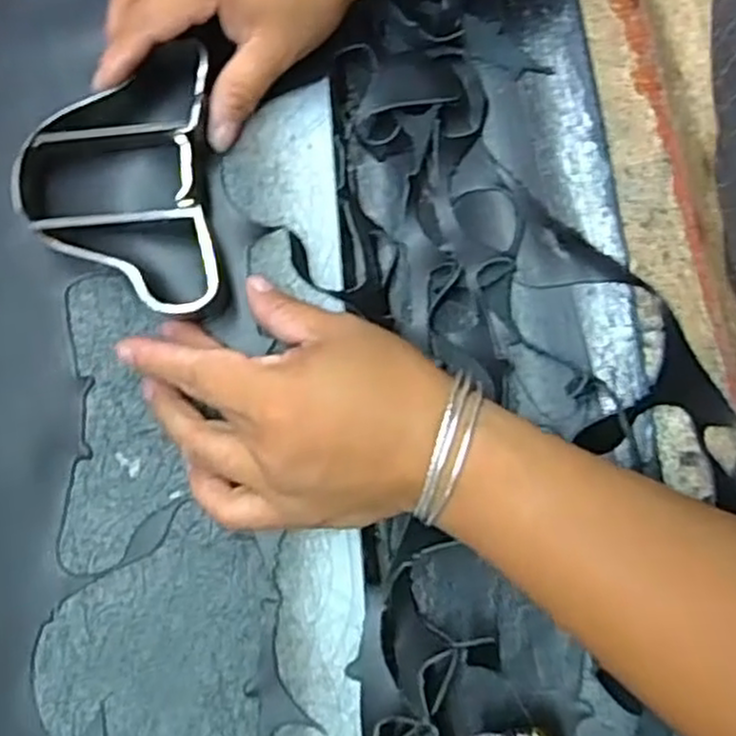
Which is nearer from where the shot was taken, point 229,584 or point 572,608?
point 572,608

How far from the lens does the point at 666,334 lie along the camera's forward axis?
0.365 meters

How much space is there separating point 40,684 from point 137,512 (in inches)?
3.05

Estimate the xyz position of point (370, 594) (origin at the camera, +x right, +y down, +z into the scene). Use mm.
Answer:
(1, 97, 349)

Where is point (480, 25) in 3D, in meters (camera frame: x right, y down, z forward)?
(0.066, -0.200, 0.407)

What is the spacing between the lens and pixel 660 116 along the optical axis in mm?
392

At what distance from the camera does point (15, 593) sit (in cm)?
34.7

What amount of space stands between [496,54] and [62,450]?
0.312 metres

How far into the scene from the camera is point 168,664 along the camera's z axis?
1.126 feet

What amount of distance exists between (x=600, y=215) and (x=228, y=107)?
0.198 m

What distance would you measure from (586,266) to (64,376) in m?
0.263

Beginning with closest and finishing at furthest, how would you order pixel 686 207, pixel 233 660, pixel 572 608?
pixel 572 608 → pixel 233 660 → pixel 686 207

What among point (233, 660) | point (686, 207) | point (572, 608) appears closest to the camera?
point (572, 608)

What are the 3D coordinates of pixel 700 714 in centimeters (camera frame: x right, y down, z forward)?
(11.5, 11.7, 28.4)

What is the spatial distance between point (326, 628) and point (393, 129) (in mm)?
252

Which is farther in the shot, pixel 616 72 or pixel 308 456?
pixel 616 72

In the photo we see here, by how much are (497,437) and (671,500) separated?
2.81 inches

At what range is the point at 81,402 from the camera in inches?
14.04

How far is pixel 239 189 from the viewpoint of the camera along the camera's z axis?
370 mm

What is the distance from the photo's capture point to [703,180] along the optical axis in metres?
0.367

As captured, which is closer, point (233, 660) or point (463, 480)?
point (463, 480)

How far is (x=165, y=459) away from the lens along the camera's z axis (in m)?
0.354

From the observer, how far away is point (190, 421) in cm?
32.8
